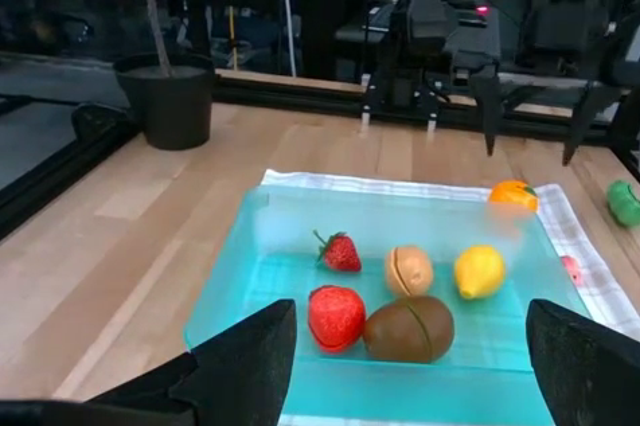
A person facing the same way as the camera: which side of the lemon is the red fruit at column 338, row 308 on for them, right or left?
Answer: left
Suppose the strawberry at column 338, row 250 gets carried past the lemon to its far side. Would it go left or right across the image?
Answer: right
